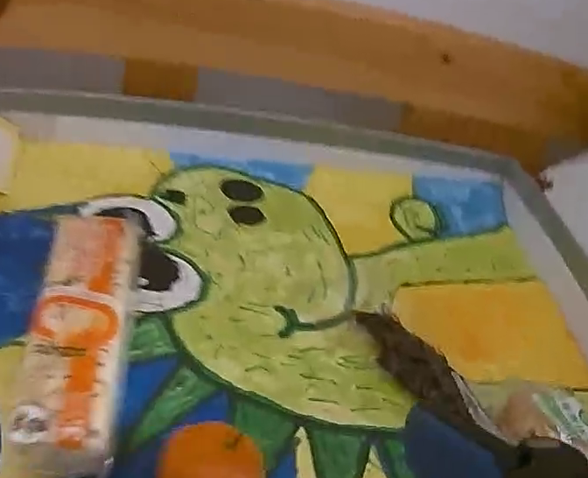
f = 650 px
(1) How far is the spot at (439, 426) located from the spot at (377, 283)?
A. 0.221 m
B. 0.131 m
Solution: A.
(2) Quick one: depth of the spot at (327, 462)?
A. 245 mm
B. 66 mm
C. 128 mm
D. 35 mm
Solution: A.
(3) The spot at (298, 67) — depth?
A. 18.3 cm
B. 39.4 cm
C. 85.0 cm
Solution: B.
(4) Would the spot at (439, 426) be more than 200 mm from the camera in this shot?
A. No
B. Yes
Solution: A.
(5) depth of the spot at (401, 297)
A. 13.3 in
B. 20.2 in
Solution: A.
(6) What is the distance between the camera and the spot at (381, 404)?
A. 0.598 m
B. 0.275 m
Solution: B.
